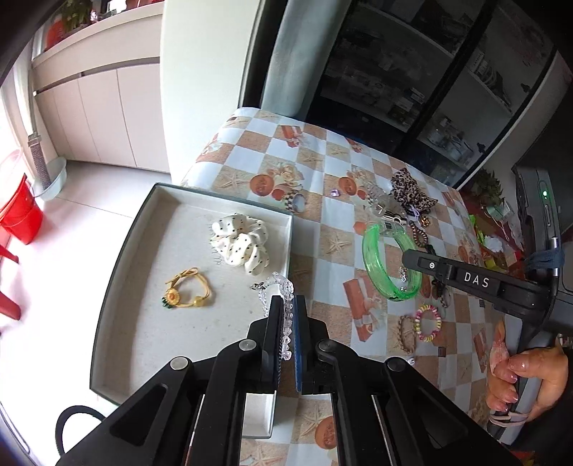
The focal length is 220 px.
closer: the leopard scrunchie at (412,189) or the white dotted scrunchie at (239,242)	The white dotted scrunchie
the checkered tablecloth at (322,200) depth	39cm
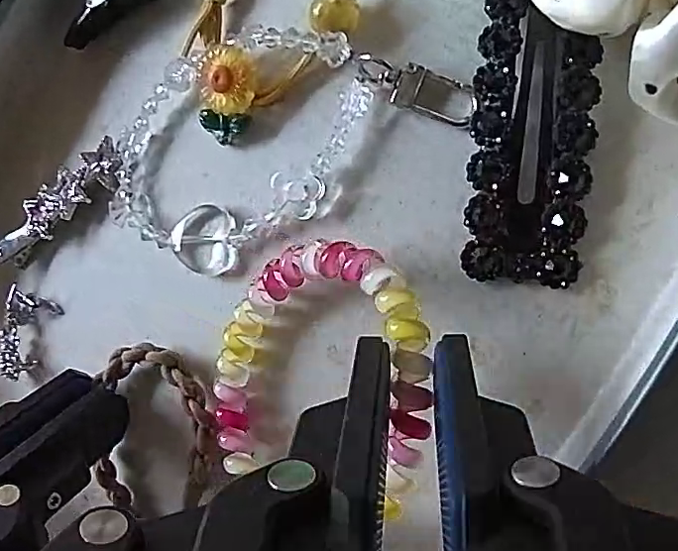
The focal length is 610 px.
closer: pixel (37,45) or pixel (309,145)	Pixel (309,145)
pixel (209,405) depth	16cm
